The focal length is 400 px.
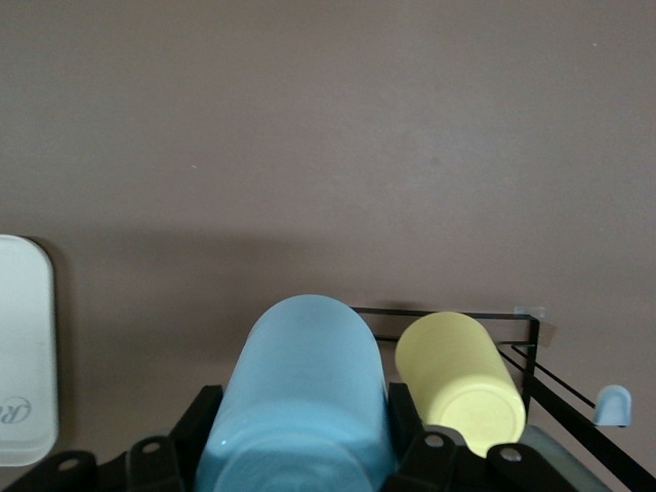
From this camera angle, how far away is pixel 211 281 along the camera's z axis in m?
0.373

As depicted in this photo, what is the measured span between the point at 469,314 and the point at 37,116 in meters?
0.436

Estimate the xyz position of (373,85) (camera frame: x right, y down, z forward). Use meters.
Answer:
(0.038, -0.148, 0.355)

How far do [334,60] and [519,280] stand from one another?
10.65 inches

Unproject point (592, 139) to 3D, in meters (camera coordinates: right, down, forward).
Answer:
(0.247, -0.105, 0.372)

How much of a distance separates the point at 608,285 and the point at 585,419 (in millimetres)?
162

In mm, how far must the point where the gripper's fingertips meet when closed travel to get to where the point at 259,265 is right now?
221

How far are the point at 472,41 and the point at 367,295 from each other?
250mm

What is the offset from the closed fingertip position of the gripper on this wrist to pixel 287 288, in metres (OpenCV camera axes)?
(-0.031, -0.026, 0.213)

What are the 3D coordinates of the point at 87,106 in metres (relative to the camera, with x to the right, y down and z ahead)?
(-0.214, -0.127, 0.346)

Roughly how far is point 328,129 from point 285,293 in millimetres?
157

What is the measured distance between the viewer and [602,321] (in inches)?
15.70

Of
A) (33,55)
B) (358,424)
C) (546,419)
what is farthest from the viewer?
(546,419)

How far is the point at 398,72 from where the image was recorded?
1.164ft

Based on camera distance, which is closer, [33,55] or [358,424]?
[358,424]

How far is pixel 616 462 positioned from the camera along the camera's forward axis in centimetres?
26.7

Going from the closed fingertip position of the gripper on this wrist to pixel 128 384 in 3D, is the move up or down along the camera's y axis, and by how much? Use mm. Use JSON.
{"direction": "down", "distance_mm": 68}

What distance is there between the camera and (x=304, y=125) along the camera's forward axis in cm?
35.7

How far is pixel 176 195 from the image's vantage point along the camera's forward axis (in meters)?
0.360

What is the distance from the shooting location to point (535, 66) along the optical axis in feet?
1.180

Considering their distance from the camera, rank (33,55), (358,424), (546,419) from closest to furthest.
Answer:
(358,424)
(33,55)
(546,419)

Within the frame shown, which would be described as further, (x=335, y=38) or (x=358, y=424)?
(x=335, y=38)

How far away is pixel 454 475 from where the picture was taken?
4.00 inches

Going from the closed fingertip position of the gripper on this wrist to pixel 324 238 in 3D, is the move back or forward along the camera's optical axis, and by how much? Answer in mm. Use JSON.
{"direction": "forward", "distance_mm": 208}

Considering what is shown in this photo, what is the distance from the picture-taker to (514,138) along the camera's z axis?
1.208 feet

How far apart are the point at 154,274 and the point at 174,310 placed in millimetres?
39

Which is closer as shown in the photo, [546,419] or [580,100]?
[580,100]
